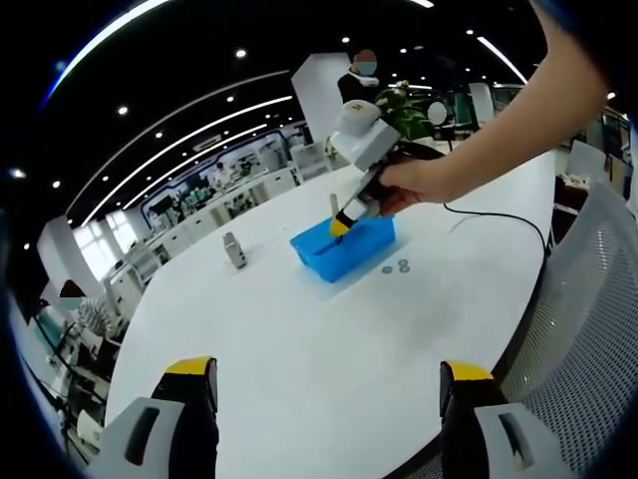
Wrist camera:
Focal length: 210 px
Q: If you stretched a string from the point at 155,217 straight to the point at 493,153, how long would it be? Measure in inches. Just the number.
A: 243.7
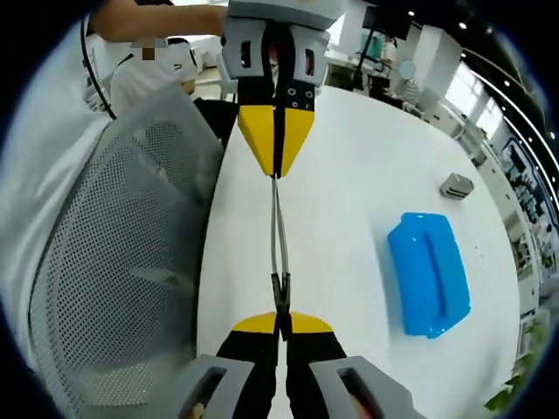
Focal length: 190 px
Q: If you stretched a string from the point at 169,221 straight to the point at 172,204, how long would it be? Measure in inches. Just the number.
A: 0.9
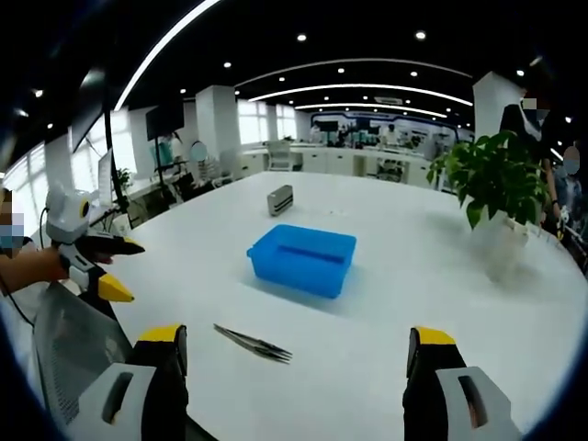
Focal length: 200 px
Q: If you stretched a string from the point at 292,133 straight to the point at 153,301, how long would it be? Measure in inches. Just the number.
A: 262.5
